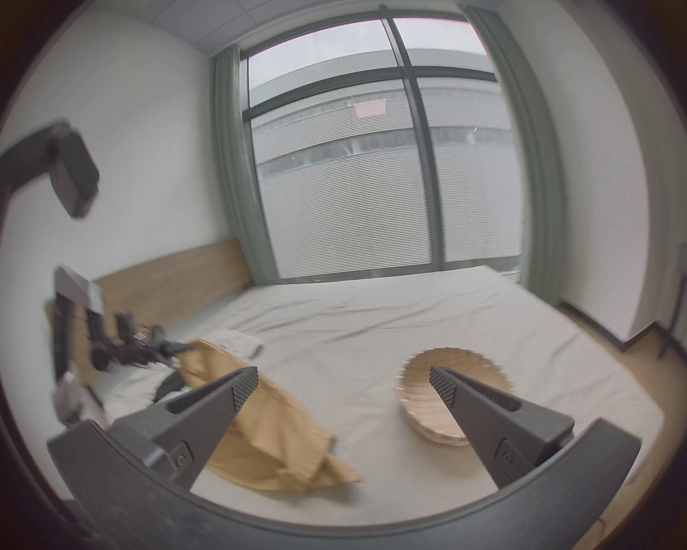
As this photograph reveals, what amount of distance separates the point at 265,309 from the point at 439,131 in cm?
170.0

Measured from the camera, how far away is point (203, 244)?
119.6 centimetres

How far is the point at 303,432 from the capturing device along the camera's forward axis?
0.294 metres

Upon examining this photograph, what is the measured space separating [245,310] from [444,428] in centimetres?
120.3

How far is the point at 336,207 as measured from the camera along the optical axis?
1403mm

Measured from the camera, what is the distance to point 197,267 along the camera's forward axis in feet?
3.529

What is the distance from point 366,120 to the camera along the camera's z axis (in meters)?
1.156

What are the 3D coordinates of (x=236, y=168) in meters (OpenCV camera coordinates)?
(-0.872, -0.883, 1.260)

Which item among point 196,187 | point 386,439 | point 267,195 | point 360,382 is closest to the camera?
point 386,439

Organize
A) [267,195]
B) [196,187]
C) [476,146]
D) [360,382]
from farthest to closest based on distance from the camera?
[267,195] → [196,187] → [476,146] → [360,382]

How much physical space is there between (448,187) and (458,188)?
8.1 centimetres

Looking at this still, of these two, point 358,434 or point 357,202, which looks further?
point 357,202

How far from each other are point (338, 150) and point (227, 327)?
56.72 inches

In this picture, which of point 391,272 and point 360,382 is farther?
point 391,272

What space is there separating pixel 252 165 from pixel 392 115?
1239 millimetres

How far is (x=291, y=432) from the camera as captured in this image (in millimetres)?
291

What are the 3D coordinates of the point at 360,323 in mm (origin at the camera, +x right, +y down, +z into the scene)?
(75, 207, 805)

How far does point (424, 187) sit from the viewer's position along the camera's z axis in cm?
125.3

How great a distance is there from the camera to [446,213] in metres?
1.184

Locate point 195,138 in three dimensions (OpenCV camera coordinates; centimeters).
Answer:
(-122.4, -113.5, 105.0)

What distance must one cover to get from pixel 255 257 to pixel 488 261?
1.912 m

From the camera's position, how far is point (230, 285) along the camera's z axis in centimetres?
134.8

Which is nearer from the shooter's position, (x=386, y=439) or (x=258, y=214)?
(x=386, y=439)
